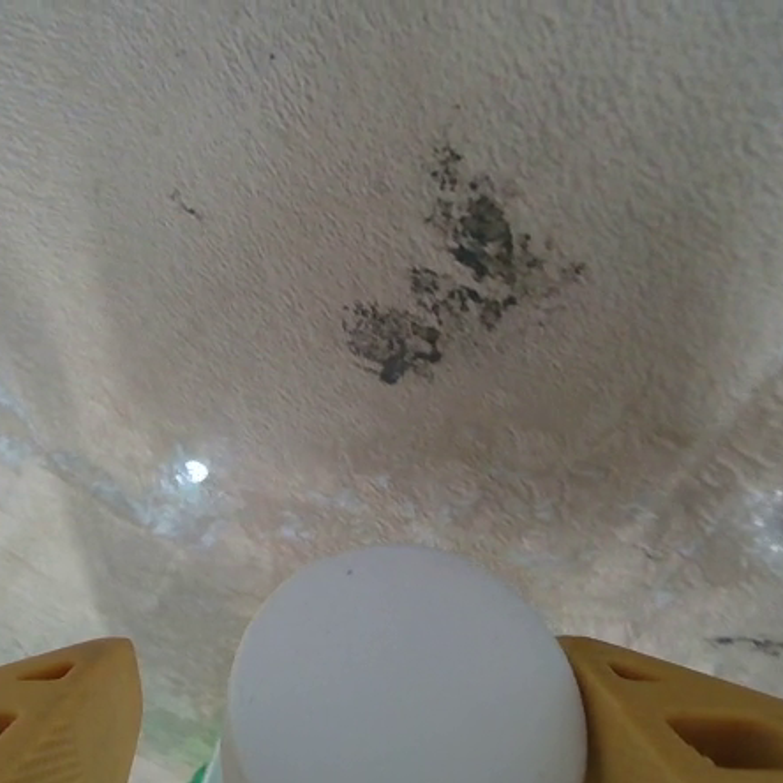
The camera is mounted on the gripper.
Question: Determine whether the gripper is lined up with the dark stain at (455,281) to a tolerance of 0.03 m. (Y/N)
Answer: N.

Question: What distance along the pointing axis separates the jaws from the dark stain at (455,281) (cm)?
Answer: 0.6 cm ahead.

